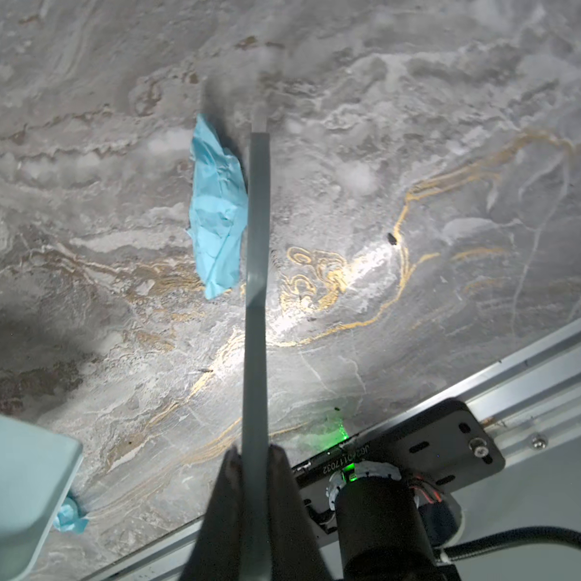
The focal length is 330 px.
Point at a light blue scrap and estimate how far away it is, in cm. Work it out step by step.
Pixel: (219, 192)
Edge pixels: (215, 296), (220, 143)
Span in the image = √((220 − 215)² + (296 − 143)²) = 153 px
Real span ≈ 9.1 cm
Distance = focal length × real span / span in the image = 330 × 9.1 / 153 = 19.6 cm
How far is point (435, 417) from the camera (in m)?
0.247
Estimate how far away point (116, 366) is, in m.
0.263
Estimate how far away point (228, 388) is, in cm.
25.9
